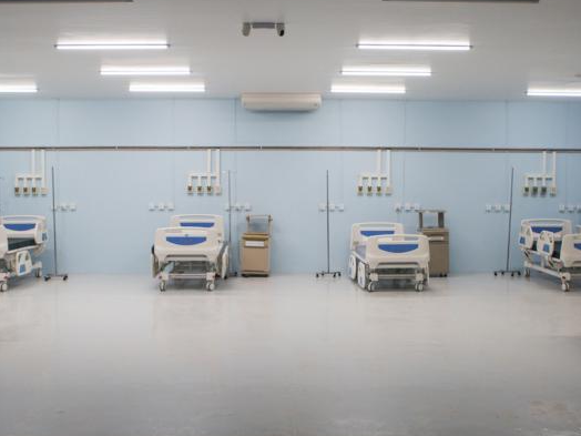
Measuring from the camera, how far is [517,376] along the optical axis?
578 cm

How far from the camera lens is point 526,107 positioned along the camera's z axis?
1326 centimetres

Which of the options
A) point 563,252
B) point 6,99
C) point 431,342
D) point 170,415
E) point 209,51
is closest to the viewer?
point 170,415

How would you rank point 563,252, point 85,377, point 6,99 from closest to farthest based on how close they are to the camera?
point 85,377, point 563,252, point 6,99

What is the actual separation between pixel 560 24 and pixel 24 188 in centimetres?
1035

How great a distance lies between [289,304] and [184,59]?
3.87 metres

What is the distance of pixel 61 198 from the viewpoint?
12837 mm

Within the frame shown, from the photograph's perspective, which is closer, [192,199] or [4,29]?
[4,29]

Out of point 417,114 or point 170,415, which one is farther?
point 417,114

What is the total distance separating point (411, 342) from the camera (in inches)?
278

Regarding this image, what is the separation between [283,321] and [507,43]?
4.51 metres

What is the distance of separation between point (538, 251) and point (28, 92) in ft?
33.3

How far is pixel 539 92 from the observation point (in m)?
12.1

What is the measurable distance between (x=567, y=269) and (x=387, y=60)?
4975 millimetres

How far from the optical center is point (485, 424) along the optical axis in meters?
4.58

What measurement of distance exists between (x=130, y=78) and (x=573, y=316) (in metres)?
7.79

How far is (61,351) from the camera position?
666 centimetres

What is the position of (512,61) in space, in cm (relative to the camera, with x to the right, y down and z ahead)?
(317, -223, 902)

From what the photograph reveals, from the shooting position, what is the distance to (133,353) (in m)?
6.55

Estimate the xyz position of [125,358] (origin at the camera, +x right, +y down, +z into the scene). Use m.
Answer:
(-1.67, 1.43, 6.33)

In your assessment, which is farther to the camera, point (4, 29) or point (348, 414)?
point (4, 29)

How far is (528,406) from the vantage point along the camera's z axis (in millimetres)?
4979

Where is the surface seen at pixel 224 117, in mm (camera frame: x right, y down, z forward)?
(-1358, -2072, 12934)
